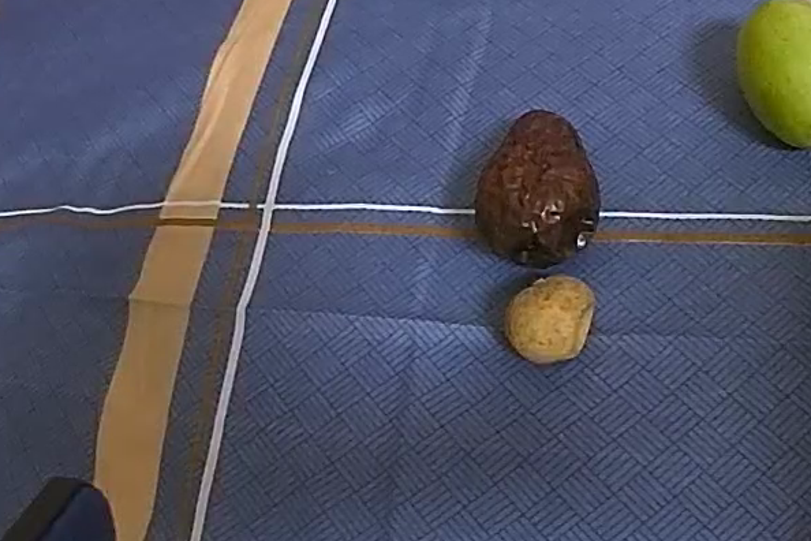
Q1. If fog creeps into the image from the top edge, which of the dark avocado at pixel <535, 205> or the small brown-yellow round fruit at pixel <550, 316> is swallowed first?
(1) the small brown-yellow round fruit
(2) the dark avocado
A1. 2

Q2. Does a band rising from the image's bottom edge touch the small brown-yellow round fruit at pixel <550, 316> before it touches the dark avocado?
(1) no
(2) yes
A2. 2

